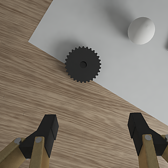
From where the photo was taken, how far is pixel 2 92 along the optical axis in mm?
216

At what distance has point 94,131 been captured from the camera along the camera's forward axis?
9.06 inches

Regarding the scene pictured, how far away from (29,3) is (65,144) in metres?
0.231

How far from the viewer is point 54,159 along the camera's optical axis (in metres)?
0.229

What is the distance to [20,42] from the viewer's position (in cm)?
21.2

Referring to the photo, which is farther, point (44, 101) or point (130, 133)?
point (44, 101)

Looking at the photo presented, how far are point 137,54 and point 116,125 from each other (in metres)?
0.128

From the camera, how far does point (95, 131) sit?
23.0 cm

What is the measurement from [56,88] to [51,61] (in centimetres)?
4.3

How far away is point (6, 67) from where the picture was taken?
0.214 meters

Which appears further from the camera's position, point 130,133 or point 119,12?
point 119,12

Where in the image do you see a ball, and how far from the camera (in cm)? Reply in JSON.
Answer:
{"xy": [141, 30], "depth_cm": 18.5}

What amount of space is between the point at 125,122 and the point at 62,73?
13.8cm

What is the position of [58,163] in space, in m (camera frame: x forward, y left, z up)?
(0.230, 0.043, -0.134)

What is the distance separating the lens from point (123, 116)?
0.760 ft

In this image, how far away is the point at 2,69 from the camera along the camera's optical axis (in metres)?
0.214

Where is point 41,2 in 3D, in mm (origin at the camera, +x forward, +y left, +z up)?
(210, 65, 125)

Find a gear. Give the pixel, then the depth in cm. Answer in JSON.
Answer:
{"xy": [86, 58], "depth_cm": 20.5}
